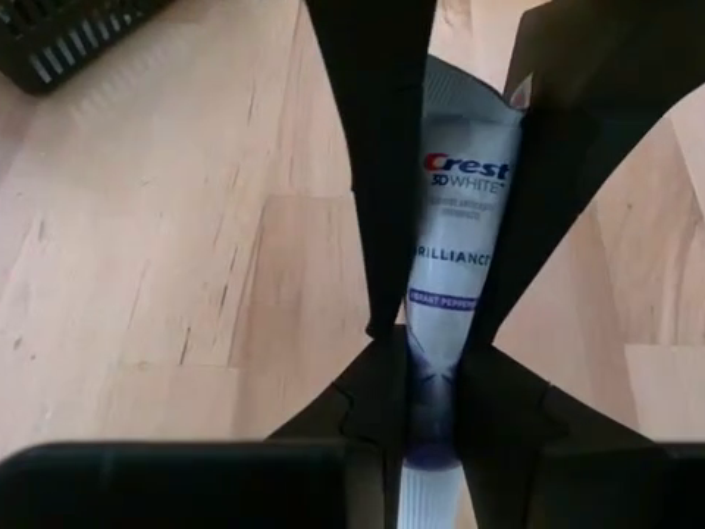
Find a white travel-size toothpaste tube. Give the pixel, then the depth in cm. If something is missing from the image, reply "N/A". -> (461, 191), 8.4 cm
